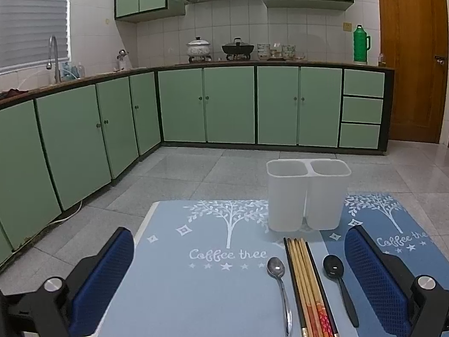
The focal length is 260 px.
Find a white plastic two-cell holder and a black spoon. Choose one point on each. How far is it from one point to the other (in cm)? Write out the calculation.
White plastic two-cell holder: at (302, 187), depth ≈ 44.0 cm
Black spoon: at (332, 266), depth ≈ 36.6 cm
Difference across the image ≈ 12.5 cm
Depth difference = 44.0 − 36.6 = 7.4 cm
Distance = √(difference across the image² + depth difference²) = √(12.5² + 7.4²) = 14.5 cm
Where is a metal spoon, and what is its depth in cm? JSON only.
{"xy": [276, 268], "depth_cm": 38.2}
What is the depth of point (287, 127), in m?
2.243
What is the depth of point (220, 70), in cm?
218.4
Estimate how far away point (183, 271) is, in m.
0.386
